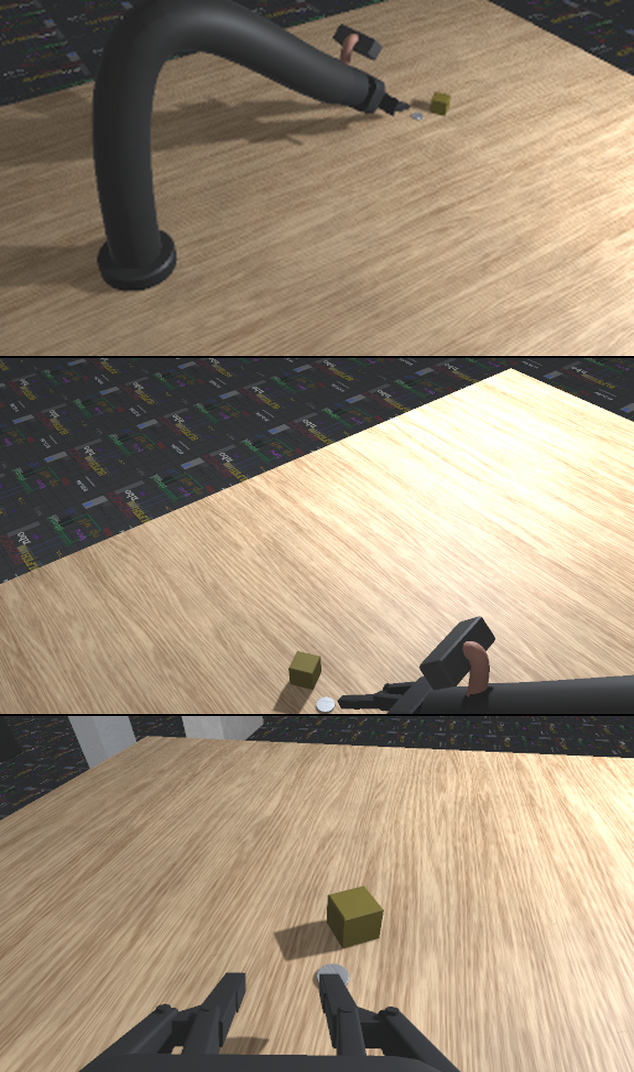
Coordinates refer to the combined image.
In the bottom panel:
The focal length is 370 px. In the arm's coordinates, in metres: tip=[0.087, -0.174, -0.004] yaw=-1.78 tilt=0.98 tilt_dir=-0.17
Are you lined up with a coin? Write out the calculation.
Coin: at (334, 968)
Spot straight below the gripper: (286, 1015)
Error right in the image ~ 0.028 m
Error up in the image ~ 0.029 m
Image right, in the arm's axes = (cos(yaw), sin(yaw)) = (cos(-1.78), sin(-1.78)) = (-0.208, -0.978)
Image up, in the arm's axes = (-sin(yaw), cos(yaw)) = (0.978, -0.208)
Move = error right * image right + error up * image up = 0.028 * (-0.208, -0.978) + 0.029 * (0.978, -0.208) = (0.023, -0.033) m
New position = tip + move = (0.087, -0.174) + (0.023, -0.033) = (0.110, -0.207) m
Length of the move = sqrt(0.023**2 + (-0.033)**2) = 0.040 m
Lined up (within 0.02 m)? 0.040 >= 0.02, so no
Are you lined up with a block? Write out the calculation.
Block: at (355, 917)
Spot straight below the gripper: (286, 1015)
Error right in the image ~ 0.040 m
Error up in the image ~ 0.048 m
Image right, in the arm's axes = (cos(yaw), sin(yaw)) = (cos(-1.78), sin(-1.78)) = (-0.208, -0.978)
Image up, in the arm's axes = (-sin(yaw), cos(yaw)) = (0.978, -0.208)
Move = error right * image right + error up * image up = 0.040 * (-0.208, -0.978) + 0.048 * (0.978, -0.208) = (0.039, -0.049) m
New position = tip + move = (0.087, -0.174) + (0.039, -0.049) = (0.126, -0.223) m
Length of the move = sqrt(0.039**2 + (-0.049)**2) = 0.063 m
Lined up (within 0.02 m)? 0.063 >= 0.02, so no
